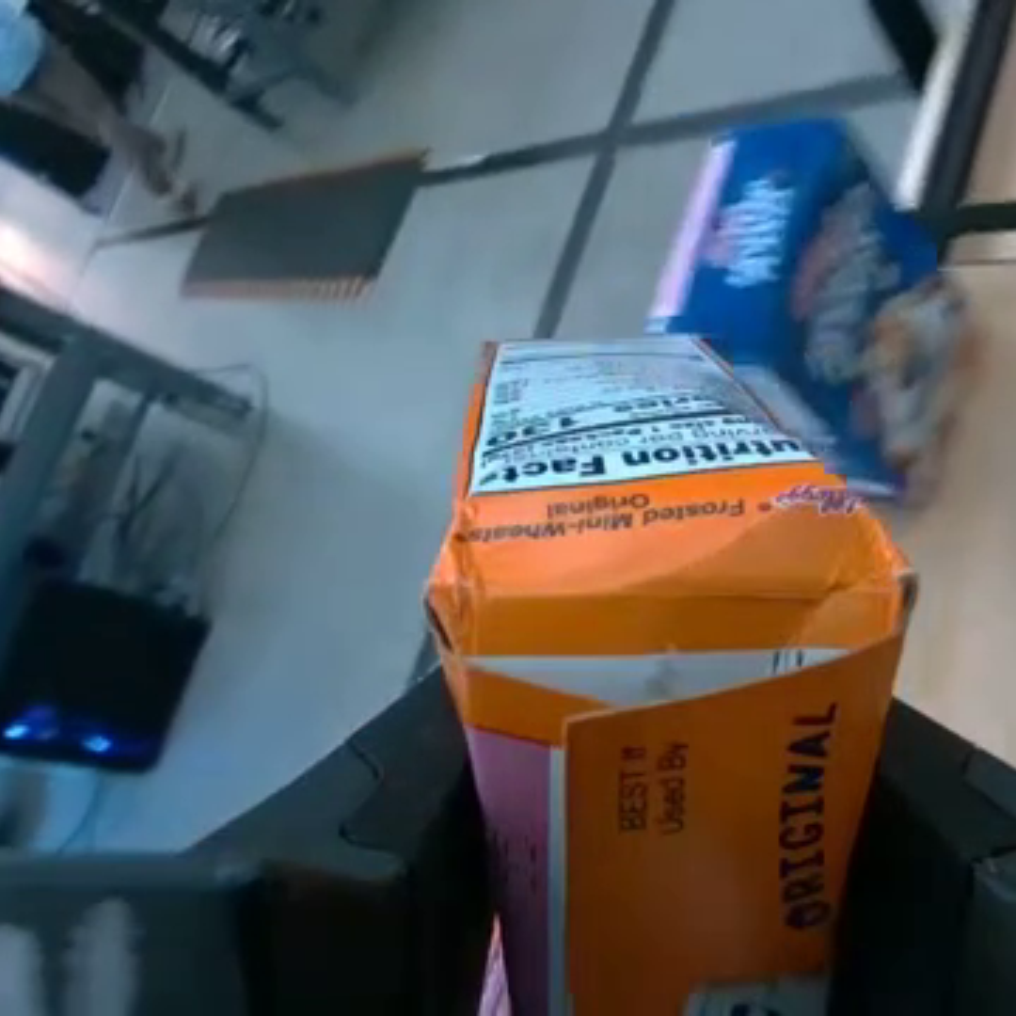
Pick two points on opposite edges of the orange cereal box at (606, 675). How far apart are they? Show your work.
True size ≈ 3.2 cm
Edges: (447, 675), (893, 675)
Size in pixels = 893 − 447 = 446 px
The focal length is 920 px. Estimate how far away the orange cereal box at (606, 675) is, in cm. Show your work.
Distance from the camera = focal length × true size ÷ size in pixels = 920 × 3.2 ÷ 446 = 6.6 cm
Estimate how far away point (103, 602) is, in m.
2.50
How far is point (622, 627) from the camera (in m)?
0.06
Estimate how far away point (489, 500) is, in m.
0.07
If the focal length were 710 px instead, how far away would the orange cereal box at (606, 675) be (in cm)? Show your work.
Distance from the camera = focal length × true size ÷ size in pixels = 710 × 3.2 ÷ 446 = 5.1 cm
